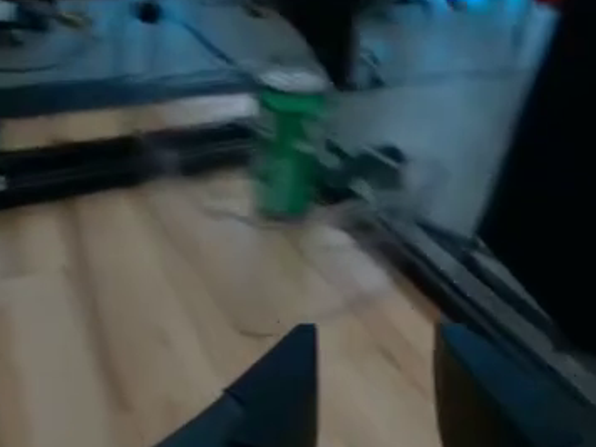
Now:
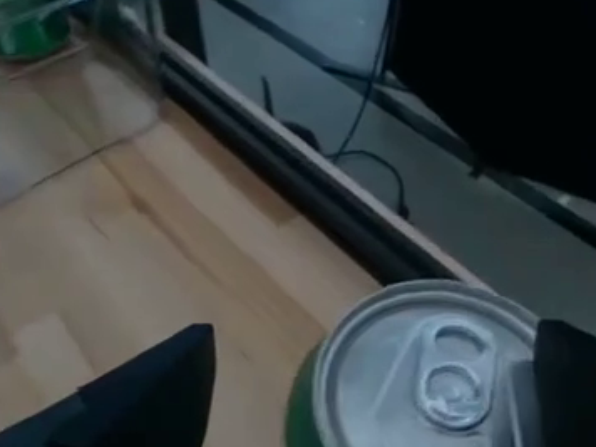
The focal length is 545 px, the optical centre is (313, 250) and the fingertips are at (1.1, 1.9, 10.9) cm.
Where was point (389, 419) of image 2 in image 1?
out of view
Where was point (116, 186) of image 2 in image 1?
[366, 335]
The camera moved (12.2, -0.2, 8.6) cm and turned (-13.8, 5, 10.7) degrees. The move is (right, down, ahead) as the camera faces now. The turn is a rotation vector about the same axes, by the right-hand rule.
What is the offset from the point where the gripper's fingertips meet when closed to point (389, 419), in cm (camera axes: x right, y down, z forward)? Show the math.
Same point in image 1: out of view, so can't triangulate
Estimated depth ~ 9.8 cm
Right of the camera = (x - centre x) * depth / focal length = (389 - 313) * 9.8 / 545 = 1.4 cm
Down from the camera = (y - centre y) * depth / focal length = (419 - 250) * 9.8 / 545 = 3.0 cm
Offset = (right, down, depth) - fingertips = (1.4, 3.0, 9.8) - (1.1, 1.9, 10.9) = (0.3, 1.1, -1.1) cm
Would closing now pinch that exact spot? yes
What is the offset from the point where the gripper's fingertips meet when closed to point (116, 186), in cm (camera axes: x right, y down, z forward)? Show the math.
Same point in image 1: (366, 335)
Lens distortion: small
Corrected for the turn = (366, 335) rotated by (13.8, -5, -10.7) degrees = (321, 197)
Parallax in x = 321 - 116 = 205 px
Pixels from centre = 321 - 313 = 8 px
Depth = (focal length * move right - pixels from centre * move ahead) / parallax = (545 * 12.2 - 8 * 8.6) / 205 = (6649 - 68.8) / 205 = 6580.2 / 205 = 32.1 cm
Right of the camera = (x - centre x) * depth / focal length = (116 - 313) * 32.1 / 545 = -11.6 cm
Down from the camera = (y - centre y) * depth / focal length = (186 - 250) * 32.1 / 545 = -3.8 cm
Offset = (right, down, depth) - fingertips = (-11.6, -3.8, 32.1) - (1.1, 1.9, 10.9) = (-12.7, -5.7, 21.2) cm
Would closing now pinch that exact spot? no
